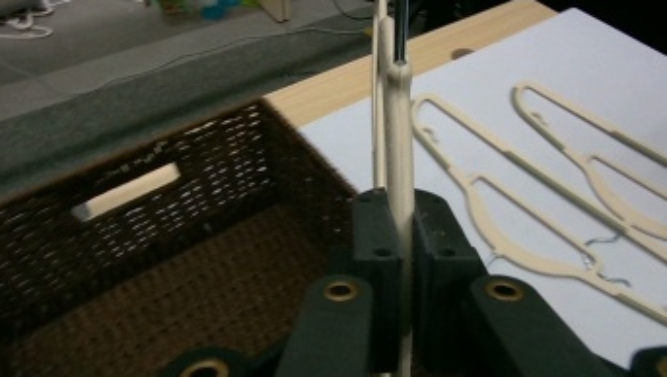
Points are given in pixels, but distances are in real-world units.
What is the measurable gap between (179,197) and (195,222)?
1.35 inches

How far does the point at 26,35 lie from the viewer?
1777mm

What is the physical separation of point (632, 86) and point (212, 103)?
4.191 feet

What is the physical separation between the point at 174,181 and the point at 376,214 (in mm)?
293

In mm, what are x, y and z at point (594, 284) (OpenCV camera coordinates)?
(243, 90, 375)

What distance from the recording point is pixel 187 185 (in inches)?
14.21

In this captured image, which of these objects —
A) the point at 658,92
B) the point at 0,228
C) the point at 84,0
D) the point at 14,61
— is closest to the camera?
the point at 0,228

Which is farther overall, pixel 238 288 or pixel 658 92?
pixel 658 92

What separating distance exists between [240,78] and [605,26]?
123.6cm

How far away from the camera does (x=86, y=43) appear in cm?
174.3

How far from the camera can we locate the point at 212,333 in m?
0.347

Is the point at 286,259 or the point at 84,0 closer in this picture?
the point at 286,259

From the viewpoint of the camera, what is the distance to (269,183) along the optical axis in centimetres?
41.5

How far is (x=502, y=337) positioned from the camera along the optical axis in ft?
0.195

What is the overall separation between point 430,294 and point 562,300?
0.355m

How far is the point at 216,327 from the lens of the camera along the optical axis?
0.350 metres

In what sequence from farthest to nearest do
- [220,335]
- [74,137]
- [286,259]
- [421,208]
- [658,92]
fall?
[74,137]
[658,92]
[286,259]
[220,335]
[421,208]

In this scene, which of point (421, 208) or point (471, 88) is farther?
point (471, 88)

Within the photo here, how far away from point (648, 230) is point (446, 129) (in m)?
0.240

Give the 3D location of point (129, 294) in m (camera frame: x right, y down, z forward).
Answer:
(-0.174, 0.091, 0.370)

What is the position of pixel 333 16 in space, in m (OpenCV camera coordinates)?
(0.002, -0.757, 1.868)

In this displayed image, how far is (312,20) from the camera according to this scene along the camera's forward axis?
6.072 feet

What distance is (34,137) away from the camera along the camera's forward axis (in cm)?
140.9
